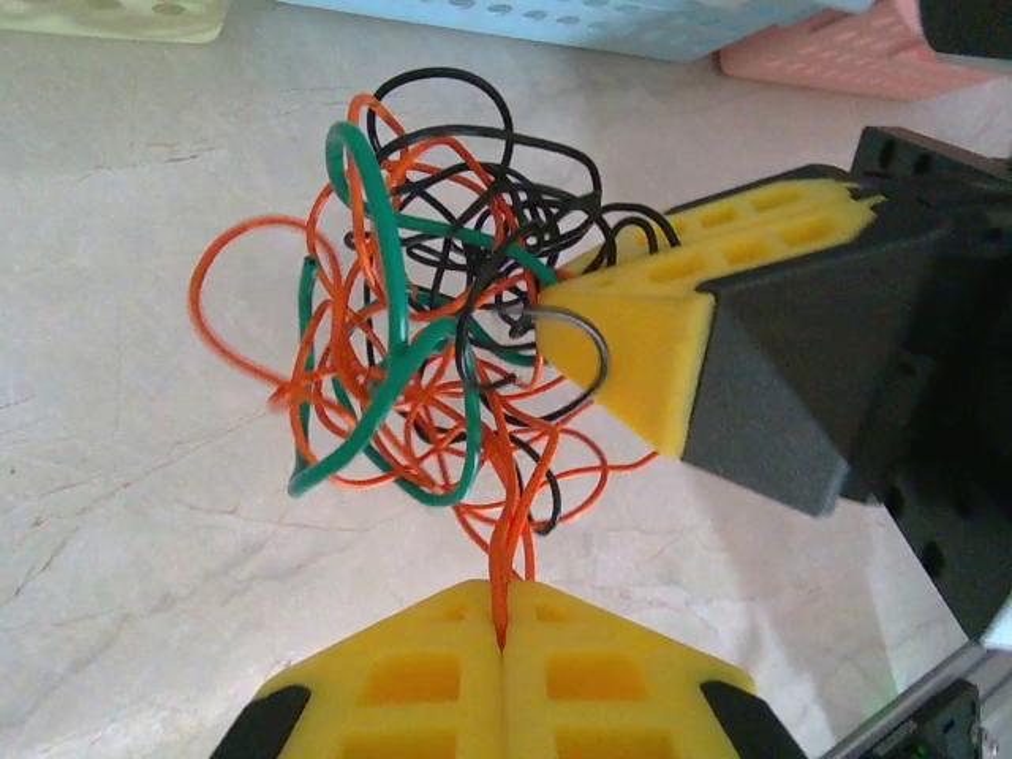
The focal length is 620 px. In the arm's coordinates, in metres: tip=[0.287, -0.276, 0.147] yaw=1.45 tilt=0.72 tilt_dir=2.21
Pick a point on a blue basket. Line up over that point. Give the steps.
Blue basket: pixel (669, 30)
Going straight down, the gripper lands at: (288, 498)
Offset right in the picture ≈ 0.134 m
Offset up in the picture ≈ 0.173 m
Picture right, in the arm's axes = (cos(yaw), sin(yaw)) = (cos(1.45), sin(1.45)) = (0.121, 0.993)
Picture up, in the arm's axes = (-sin(yaw), cos(yaw)) = (-0.993, 0.121)
Move = offset right × picture right + offset up × picture up = 0.134 × (0.121, 0.993) + 0.173 × (-0.993, 0.121) = (-0.156, 0.154) m
Goal = tip + move = (0.287, -0.276) + (-0.156, 0.154) = (0.131, -0.122) m
Distance to move = √((-0.156)² + 0.154²) = 0.219 m
Already lined up (within 0.02 m)? 0.219 ≥ 0.02, so no
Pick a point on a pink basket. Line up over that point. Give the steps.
Pink basket: pixel (870, 54)
Going straight down, the gripper lands at: (288, 498)
Offset right in the picture ≈ 0.242 m
Offset up in the picture ≈ 0.186 m
Picture right, in the arm's axes = (cos(yaw), sin(yaw)) = (cos(1.45), sin(1.45)) = (0.121, 0.993)
Picture up, in the arm's axes = (-sin(yaw), cos(yaw)) = (-0.993, 0.121)
Move = offset right × picture right + offset up × picture up = 0.242 × (0.121, 0.993) + 0.186 × (-0.993, 0.121) = (-0.155, 0.263) m
Goal = tip + move = (0.287, -0.276) + (-0.155, 0.263) = (0.132, -0.013) m
Distance to move = √((-0.155)² + 0.263²) = 0.305 m
Already lined up (within 0.02 m)? 0.305 ≥ 0.02, so no
